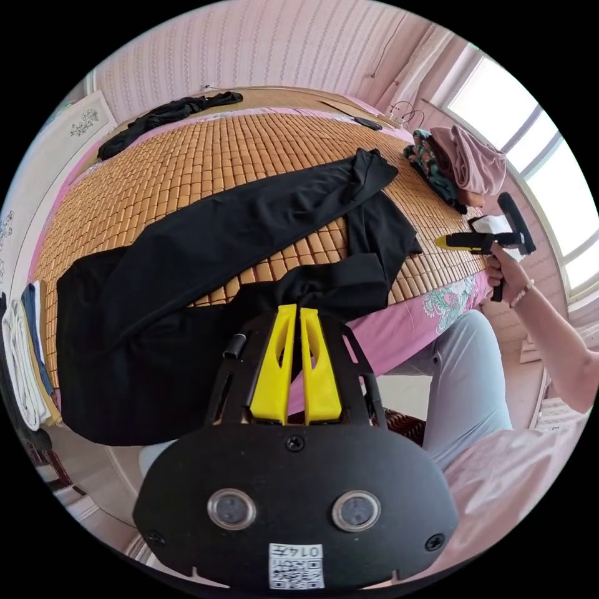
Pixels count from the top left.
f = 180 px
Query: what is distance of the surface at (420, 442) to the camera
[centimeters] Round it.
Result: 32 cm
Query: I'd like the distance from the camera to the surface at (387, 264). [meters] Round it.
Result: 0.35 m
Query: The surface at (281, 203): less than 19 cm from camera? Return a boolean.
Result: false
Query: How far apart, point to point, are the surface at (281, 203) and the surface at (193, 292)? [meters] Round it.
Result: 0.25 m
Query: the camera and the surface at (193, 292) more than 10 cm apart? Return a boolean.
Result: true
